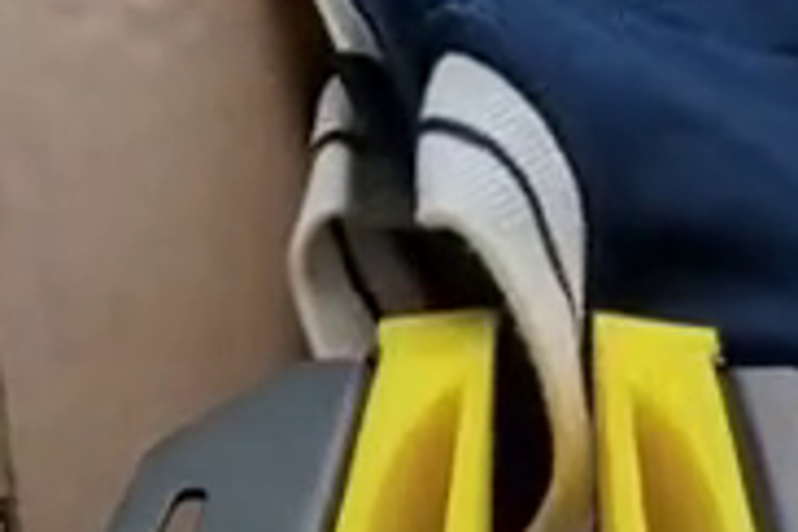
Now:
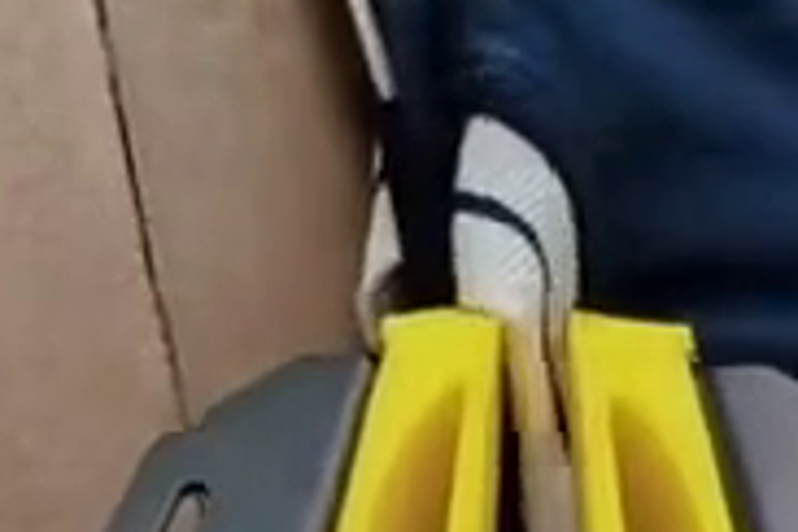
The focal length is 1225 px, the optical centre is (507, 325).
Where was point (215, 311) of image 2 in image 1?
[43, 301]
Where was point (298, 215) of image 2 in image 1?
[138, 212]
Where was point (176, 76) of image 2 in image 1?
[26, 67]
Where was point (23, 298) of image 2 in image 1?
out of view
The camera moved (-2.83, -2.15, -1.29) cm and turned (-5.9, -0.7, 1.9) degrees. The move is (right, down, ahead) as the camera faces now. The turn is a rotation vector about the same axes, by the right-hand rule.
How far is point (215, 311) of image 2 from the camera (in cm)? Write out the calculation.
Match in image 1: (43, 301)
Lens distortion: too large to triangulate
Depth: about 22.1 cm
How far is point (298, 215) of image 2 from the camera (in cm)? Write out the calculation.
Match in image 1: (138, 212)
Lens distortion: too large to triangulate
Depth: about 24.1 cm
